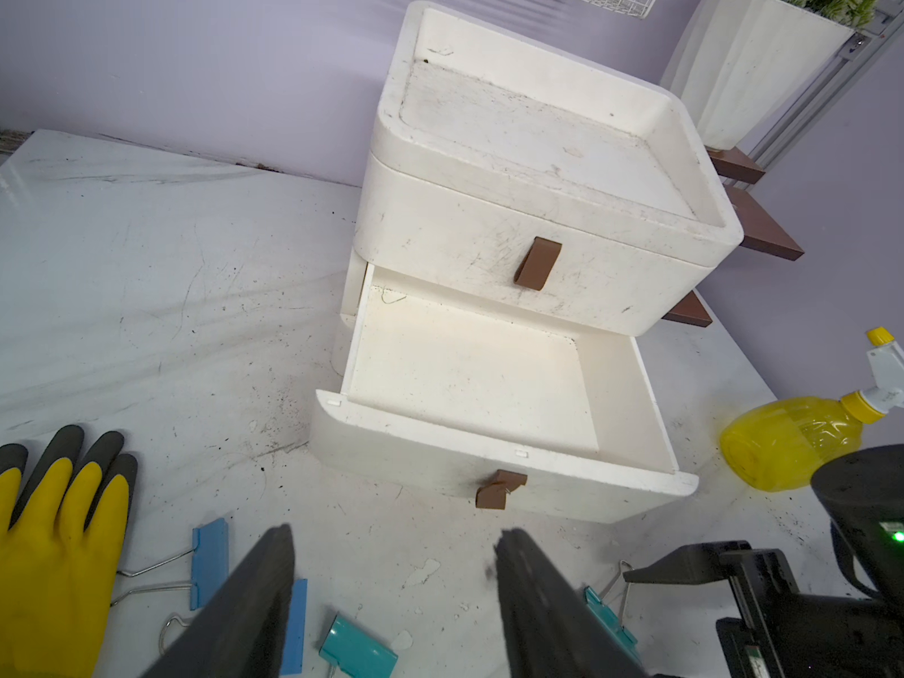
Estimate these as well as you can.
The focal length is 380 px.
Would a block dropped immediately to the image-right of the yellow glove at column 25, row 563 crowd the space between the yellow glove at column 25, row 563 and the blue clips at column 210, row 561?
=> yes
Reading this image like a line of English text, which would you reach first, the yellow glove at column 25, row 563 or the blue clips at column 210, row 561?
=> the yellow glove
